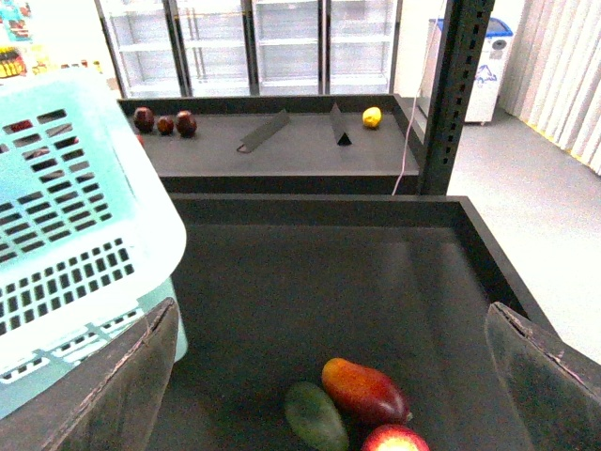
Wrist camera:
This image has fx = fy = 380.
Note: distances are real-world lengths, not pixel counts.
**Between point (109,265) and point (127,352), what's the distance? Tell me briefly.**
The distance separating point (109,265) and point (127,352) is roughly 42.3 cm.

**Let me know the depth of point (109,265). Tell me briefly.**
Looking through the camera, point (109,265) is about 45.1 cm away.

**How far is point (76,184) from where the picture was taken? Tell me briefly.**
Judging by eye, point (76,184) is 40.9 cm from the camera.

**Along the viewing direction, how far away is point (32,145)? Tell me briefly.**
The z-distance from the camera to point (32,145) is 36.3 cm.

**Who is nearer to the camera, point (391,271) or point (127,352)? Answer in a sentence.**
Measured from the camera, the closer of point (391,271) and point (127,352) is point (127,352).

**Now determine: point (260,151) or point (439,426), which is farther from the camera? Answer in a sentence.**
Depth comparison of point (260,151) and point (439,426): the farther is point (260,151).

